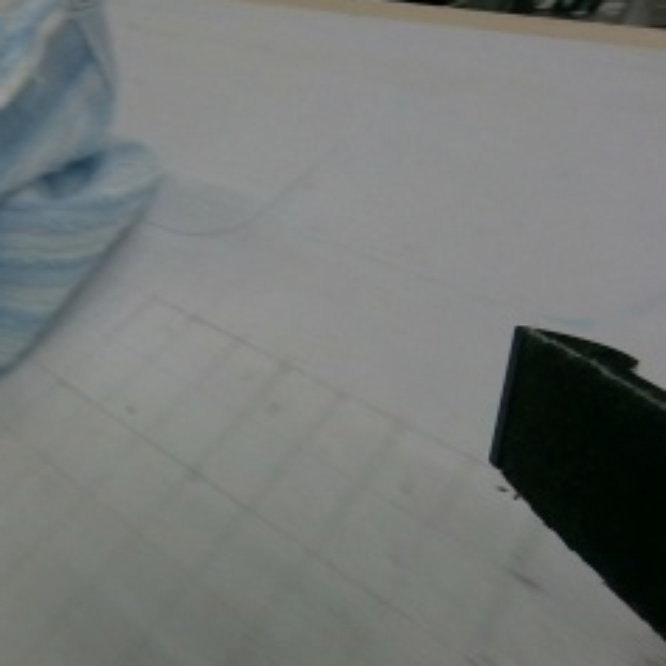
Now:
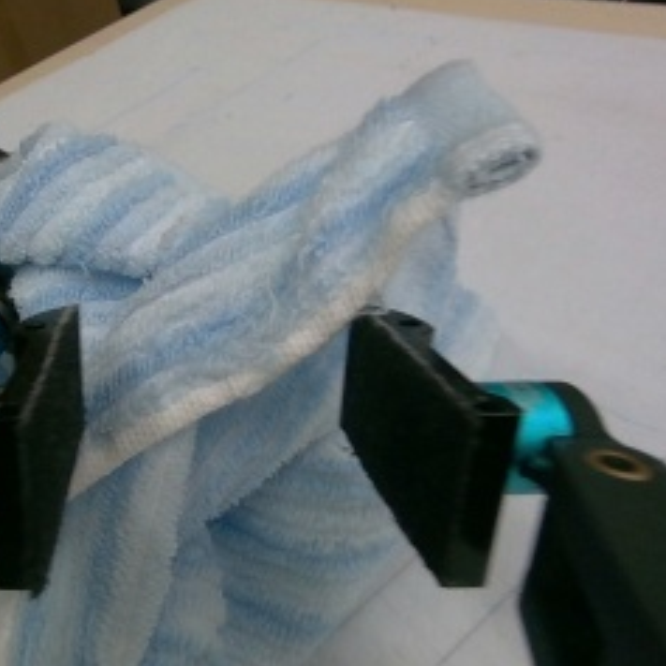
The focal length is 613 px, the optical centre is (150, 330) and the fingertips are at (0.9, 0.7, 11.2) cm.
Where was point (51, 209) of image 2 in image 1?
out of view
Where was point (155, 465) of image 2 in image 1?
out of view
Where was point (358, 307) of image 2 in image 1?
[25, 78]
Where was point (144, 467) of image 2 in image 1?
out of view
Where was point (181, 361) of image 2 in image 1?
out of view
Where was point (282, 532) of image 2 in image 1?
[0, 254]
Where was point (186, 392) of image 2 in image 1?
out of view
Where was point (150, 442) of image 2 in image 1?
out of view
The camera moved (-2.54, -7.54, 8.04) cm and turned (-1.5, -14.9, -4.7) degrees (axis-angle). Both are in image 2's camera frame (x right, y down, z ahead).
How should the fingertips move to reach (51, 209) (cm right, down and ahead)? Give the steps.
Same point in image 1: out of view, so can't triangulate
Depth by eye ~ 14.8 cm
Right of the camera = (x - centre x) * depth / focal length = (51 - 150) * 14.8 / 613 = -2.4 cm
Down from the camera = (y - centre y) * depth / focal length = (209 - 330) * 14.8 / 613 = -2.9 cm
From the fingertips = (right, down, depth) - fingertips = (-2.4, -2.9, 14.8) - (0.9, 0.7, 11.2) = (-3.3, -3.6, 3.6) cm
Would closing now pinch that exact spot? no
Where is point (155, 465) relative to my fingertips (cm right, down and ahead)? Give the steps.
Same point in image 1: out of view, so can't triangulate
Depth by eye ~ 12.2 cm
Right of the camera = (x - centre x) * depth / focal length = (155 - 150) * 12.2 / 613 = 0.1 cm
Down from the camera = (y - centre y) * depth / focal length = (465 - 330) * 12.2 / 613 = 2.7 cm
From the fingertips = (right, down, depth) - fingertips = (0.1, 2.7, 12.2) - (0.9, 0.7, 11.2) = (-0.8, 2.0, 1.0) cm
Would closing now pinch that exact spot? no
